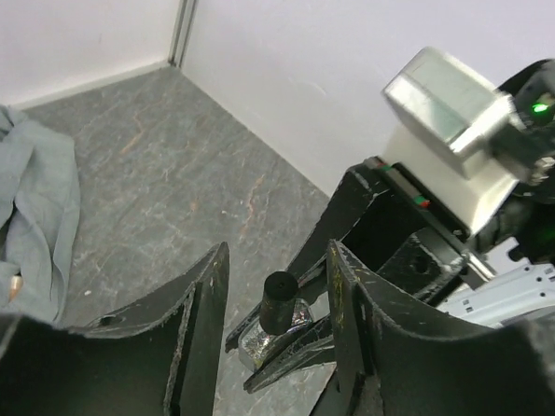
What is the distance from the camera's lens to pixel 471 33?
0.579 meters

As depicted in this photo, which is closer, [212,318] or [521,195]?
[212,318]

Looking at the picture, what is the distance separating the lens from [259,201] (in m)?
0.743

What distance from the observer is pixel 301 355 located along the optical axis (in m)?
0.183

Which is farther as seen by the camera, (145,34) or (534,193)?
(145,34)

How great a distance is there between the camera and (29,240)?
1.586 feet

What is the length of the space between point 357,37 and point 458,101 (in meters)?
0.628

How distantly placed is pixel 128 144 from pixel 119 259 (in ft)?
0.813

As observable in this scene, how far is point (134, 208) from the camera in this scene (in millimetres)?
622

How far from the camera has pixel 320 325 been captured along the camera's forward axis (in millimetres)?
181

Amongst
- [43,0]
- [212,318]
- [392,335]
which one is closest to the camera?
[392,335]

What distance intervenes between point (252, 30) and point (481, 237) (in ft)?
2.387

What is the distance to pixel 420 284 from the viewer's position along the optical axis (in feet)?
0.504

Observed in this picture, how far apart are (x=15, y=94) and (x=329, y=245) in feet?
2.424

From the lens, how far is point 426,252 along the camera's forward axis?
149 mm

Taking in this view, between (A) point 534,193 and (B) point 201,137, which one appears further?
(B) point 201,137

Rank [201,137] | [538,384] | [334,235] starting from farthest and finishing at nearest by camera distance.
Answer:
[201,137] > [334,235] > [538,384]

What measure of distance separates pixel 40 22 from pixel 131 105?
0.204 m

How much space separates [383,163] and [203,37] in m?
0.812

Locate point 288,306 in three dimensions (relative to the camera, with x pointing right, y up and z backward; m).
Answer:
(0.005, -0.042, -0.158)

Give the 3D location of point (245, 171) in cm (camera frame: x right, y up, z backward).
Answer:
(-6.7, 7.8, -77.9)

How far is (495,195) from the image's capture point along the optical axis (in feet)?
0.493

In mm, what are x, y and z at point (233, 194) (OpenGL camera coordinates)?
(-87, 27, -726)
